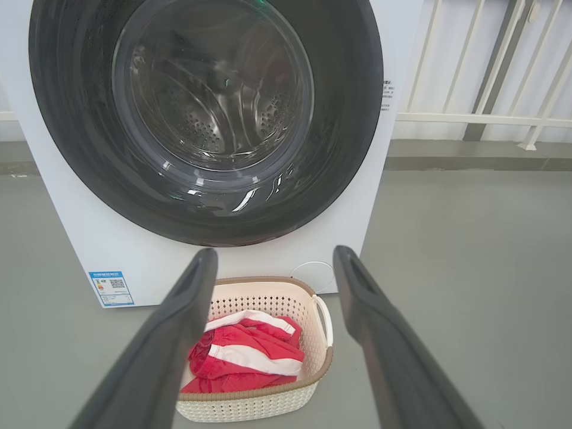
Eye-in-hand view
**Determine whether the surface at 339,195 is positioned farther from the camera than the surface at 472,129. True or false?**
false

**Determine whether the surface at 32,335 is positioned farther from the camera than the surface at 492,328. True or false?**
false

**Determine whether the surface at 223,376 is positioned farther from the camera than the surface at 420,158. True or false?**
false

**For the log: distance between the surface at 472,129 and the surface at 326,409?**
150.1 cm

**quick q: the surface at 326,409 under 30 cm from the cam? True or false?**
false

